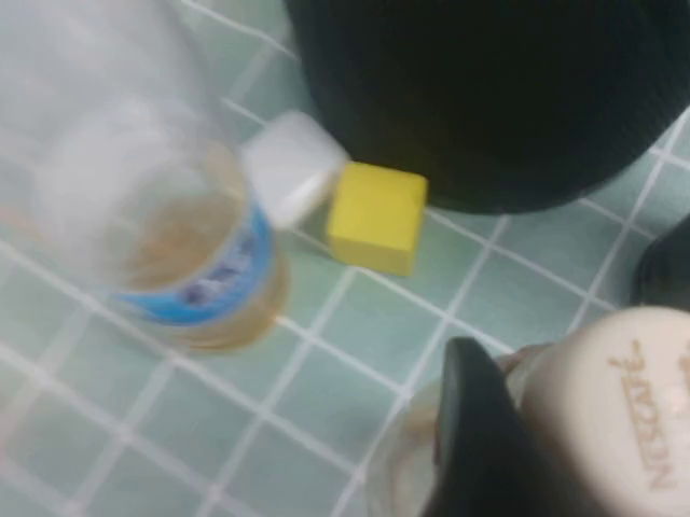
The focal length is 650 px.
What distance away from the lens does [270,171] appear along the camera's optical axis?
0.321 metres

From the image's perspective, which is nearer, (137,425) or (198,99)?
(198,99)

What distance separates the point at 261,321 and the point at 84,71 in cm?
17.5

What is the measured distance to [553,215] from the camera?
0.327 metres

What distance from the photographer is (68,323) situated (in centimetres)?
33.3

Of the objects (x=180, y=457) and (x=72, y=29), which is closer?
(x=72, y=29)

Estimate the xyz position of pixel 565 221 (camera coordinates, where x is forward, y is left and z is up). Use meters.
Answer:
(0.326, -0.110, 0.025)

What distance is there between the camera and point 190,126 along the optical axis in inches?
6.35

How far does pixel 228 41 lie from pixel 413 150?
0.149 metres

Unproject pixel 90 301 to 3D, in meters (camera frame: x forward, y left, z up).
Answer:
(0.335, 0.129, -0.015)

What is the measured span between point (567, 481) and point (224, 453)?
25.4cm

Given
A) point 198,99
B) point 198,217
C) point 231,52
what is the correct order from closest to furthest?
point 198,99, point 198,217, point 231,52

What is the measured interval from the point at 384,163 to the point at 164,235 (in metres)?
0.154

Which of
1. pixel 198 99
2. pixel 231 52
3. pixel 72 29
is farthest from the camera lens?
pixel 231 52

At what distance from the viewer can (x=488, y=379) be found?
0.322 ft

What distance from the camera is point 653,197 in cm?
32.6

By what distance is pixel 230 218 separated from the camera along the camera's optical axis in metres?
0.206

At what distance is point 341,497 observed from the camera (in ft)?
0.973

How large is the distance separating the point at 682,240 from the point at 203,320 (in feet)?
0.635

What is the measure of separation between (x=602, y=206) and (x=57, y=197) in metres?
0.261

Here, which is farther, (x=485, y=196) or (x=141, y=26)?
(x=485, y=196)

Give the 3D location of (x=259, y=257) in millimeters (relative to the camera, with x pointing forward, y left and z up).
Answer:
(246, 32, 6)

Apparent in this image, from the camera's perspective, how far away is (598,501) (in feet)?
0.232
